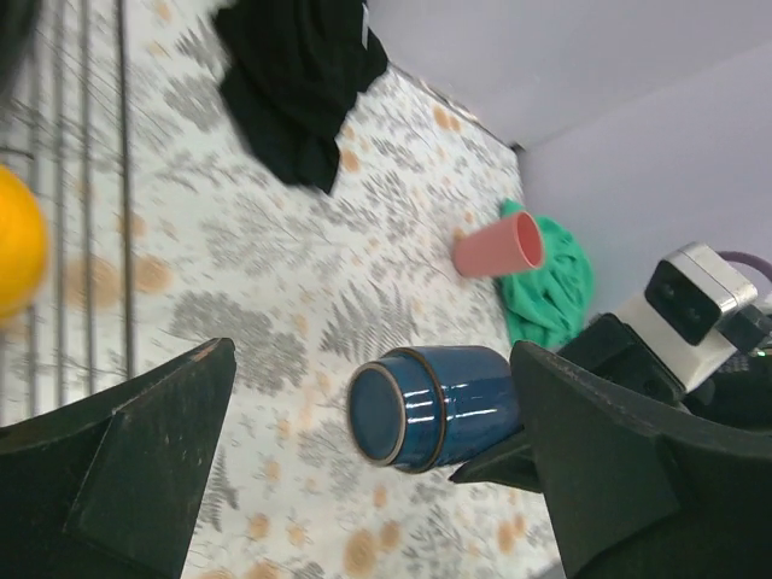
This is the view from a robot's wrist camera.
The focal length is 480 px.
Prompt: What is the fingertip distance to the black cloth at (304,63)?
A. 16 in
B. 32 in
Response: A.

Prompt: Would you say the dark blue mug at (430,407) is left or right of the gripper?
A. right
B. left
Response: A.

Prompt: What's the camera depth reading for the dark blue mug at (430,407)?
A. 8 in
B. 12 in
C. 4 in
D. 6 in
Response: A.

